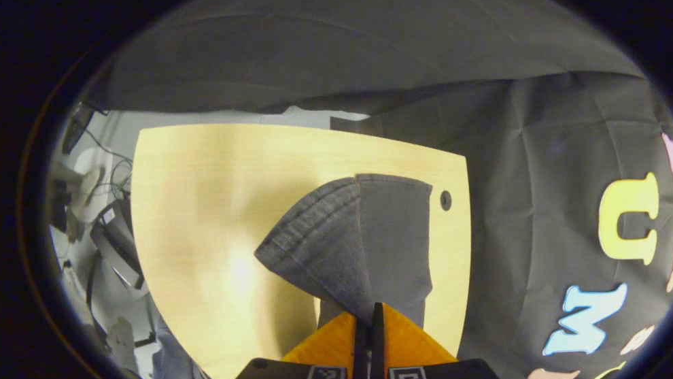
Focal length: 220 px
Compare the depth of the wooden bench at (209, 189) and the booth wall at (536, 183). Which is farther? The booth wall.
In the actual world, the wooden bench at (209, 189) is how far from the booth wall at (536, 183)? 104.7 cm.
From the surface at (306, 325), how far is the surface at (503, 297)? 86.7 cm.
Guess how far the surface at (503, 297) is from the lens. 62.9 cm.
